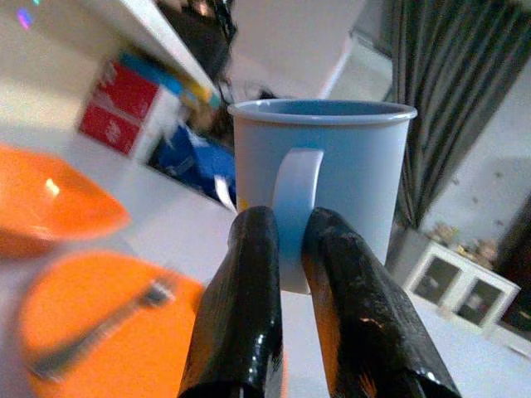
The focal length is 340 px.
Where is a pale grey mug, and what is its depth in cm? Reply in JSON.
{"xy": [309, 153], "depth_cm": 10.8}
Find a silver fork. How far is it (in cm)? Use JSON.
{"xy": [52, 362], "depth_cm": 18.4}
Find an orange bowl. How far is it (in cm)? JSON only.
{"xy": [39, 198], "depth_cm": 35.8}
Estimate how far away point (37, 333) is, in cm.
20.1
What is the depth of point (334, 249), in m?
0.073
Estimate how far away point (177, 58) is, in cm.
74.5
